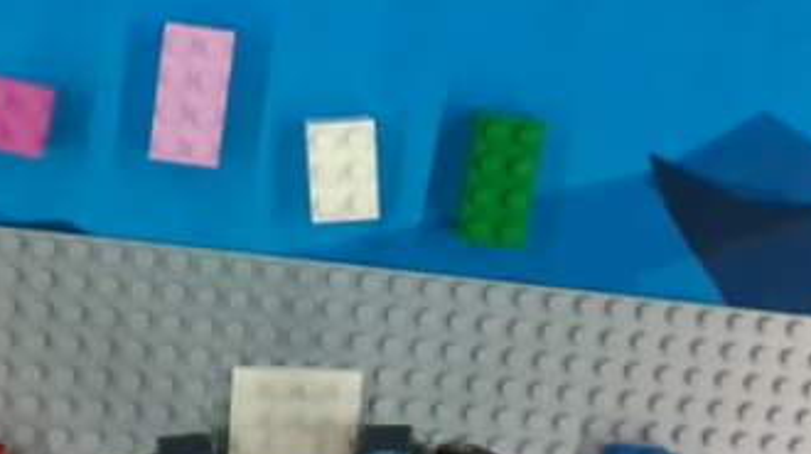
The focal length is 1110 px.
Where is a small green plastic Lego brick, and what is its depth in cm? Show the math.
Position in the image: (505, 136)
Edge pixels: (490, 245), (510, 116)
Size in pixels = sqrt((510 - 490)^2 + (245 - 116)^2) = 131 px
Real size ≈ 3.1 cm
Distance = focal length * real size / size in pixels = 1110 * 3.1 / 131 = 26.3 cm
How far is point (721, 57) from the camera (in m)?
0.275
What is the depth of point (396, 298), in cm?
27.7
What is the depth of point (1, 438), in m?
0.274
